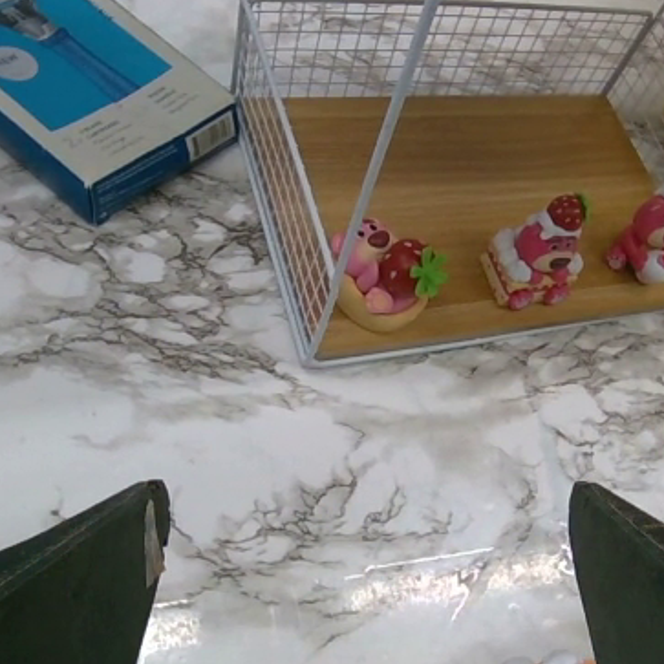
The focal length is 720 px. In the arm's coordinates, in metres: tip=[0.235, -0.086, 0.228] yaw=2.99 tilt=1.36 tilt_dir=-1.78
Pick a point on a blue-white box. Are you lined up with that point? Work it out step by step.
Blue-white box: pixel (72, 85)
Spot straight below the gripper: (261, 652)
Error right in the picture ≈ -0.136 m
Error up in the picture ≈ 0.297 m
Picture right, in the arm's axes = (cos(yaw), sin(yaw)) = (cos(2.99), sin(2.99)) = (-0.989, 0.151)
Picture up, in the arm's axes = (-sin(yaw), cos(yaw)) = (-0.151, -0.989)
Move = error right × picture right + error up × picture up = -0.136 × (-0.989, 0.151) + 0.297 × (-0.151, -0.989) = (0.090, -0.314) m
New position = tip + move = (0.235, -0.086) + (0.090, -0.314) = (0.325, -0.400) m
Distance to move = √(0.090² + (-0.314)²) = 0.327 m
Lined up (within 0.02 m)? 0.327 ≥ 0.02, so no
